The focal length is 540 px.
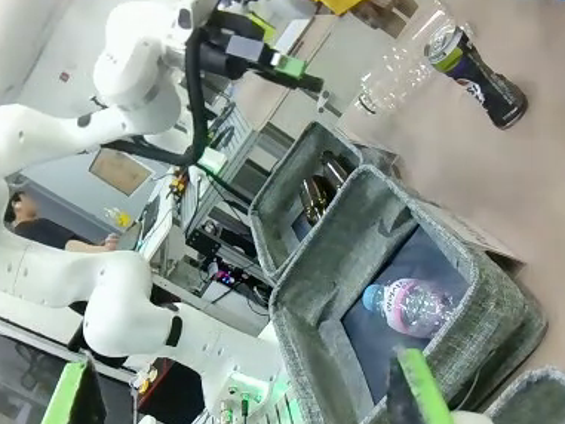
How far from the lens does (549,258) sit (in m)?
0.459

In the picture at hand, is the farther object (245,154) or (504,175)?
(245,154)

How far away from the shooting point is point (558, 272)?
441 millimetres

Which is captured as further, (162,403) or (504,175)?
(162,403)

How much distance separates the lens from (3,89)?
4188 millimetres

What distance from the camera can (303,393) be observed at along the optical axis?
0.530 meters

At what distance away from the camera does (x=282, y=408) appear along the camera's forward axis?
969mm

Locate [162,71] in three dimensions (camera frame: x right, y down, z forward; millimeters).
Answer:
(-176, -210, 769)

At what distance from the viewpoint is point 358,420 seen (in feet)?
1.739

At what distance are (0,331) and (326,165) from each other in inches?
119.61

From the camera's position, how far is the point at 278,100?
2.190 meters

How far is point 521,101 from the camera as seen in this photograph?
0.585 m

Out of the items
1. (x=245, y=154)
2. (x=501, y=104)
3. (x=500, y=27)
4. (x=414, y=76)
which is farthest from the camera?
(x=245, y=154)

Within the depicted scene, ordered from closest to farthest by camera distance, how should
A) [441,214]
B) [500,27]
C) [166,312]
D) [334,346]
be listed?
[441,214]
[334,346]
[500,27]
[166,312]

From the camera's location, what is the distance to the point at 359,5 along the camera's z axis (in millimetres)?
2541

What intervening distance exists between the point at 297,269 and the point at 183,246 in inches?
69.35

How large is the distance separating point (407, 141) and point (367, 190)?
7.94 inches

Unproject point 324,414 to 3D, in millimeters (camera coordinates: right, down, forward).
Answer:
(43, 195, 497)

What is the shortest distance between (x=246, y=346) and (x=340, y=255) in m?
0.440

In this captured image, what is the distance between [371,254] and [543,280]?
0.259 meters

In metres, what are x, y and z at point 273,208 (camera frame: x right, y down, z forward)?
(-0.016, -0.007, 1.005)

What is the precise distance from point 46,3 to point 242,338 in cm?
422.8

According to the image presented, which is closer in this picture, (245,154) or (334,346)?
(334,346)
